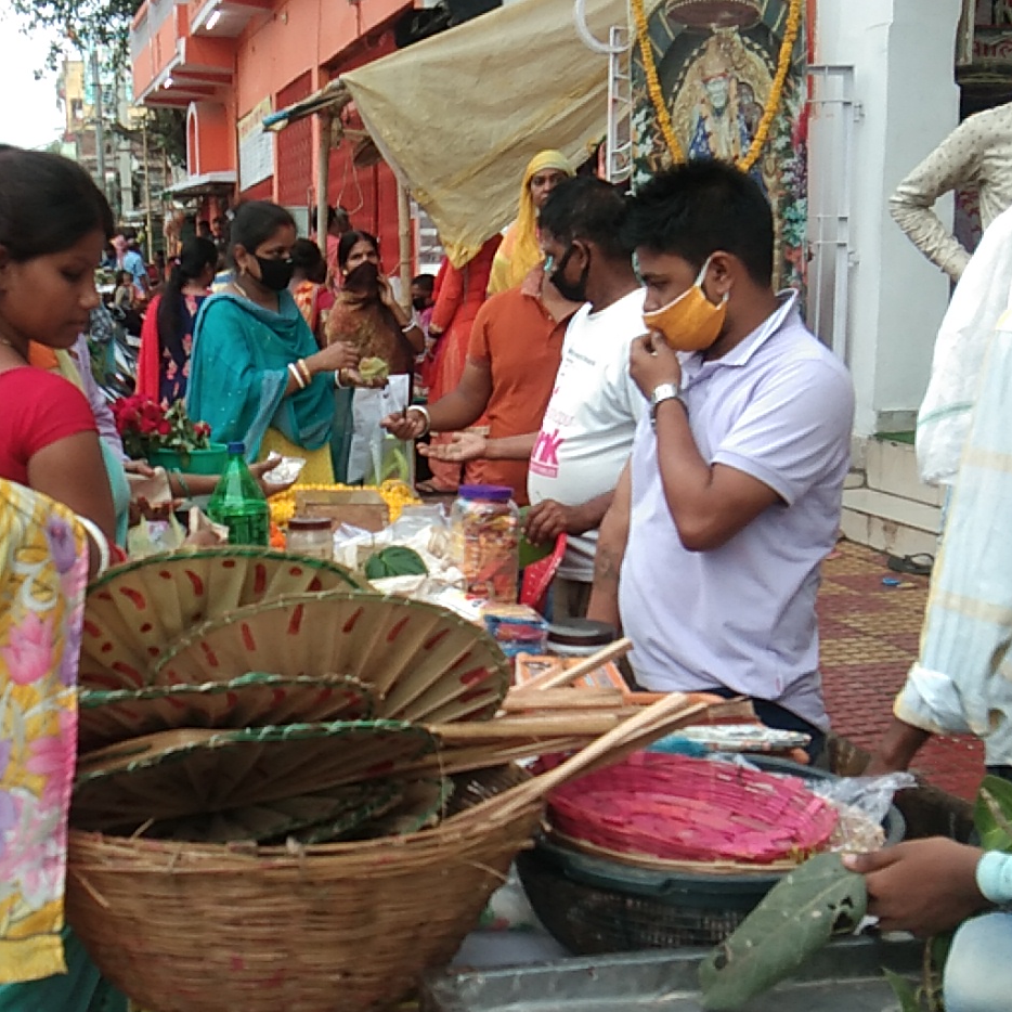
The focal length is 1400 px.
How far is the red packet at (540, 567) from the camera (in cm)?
339.3
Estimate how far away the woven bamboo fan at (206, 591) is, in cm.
187.4
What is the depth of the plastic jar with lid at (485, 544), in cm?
325.2
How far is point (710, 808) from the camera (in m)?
1.766
